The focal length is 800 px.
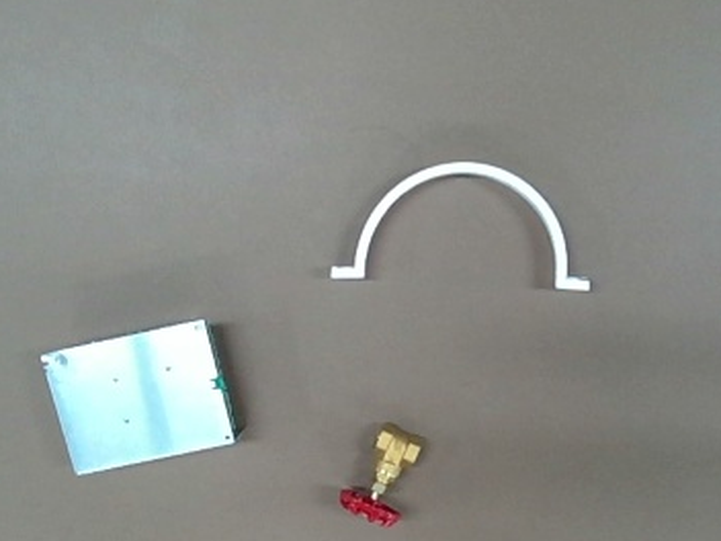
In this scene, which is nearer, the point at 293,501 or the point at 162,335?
the point at 162,335

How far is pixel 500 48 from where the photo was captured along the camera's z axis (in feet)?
2.019

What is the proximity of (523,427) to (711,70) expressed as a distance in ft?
1.025

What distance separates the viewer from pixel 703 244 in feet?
2.027

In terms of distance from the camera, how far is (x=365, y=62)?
0.621 m

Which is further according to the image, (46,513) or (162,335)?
(46,513)

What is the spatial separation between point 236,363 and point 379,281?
0.436ft

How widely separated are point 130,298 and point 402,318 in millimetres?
218

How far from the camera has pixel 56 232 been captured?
0.640 metres

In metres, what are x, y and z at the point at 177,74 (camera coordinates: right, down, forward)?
(-0.140, -0.148, 0.628)

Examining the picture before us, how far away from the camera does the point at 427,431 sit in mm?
637

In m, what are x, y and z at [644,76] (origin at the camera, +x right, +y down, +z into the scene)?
(0.217, -0.147, 0.612)

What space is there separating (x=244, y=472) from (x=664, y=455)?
345 millimetres

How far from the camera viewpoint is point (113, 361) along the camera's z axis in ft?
1.994

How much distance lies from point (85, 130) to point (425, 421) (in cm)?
35.1

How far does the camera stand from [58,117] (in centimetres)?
63.4

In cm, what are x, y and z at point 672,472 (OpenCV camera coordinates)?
(25.7, 16.6, 63.0)

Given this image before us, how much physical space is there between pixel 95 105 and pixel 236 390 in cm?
24.6

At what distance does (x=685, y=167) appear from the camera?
61.5cm

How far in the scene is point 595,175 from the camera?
61.8cm
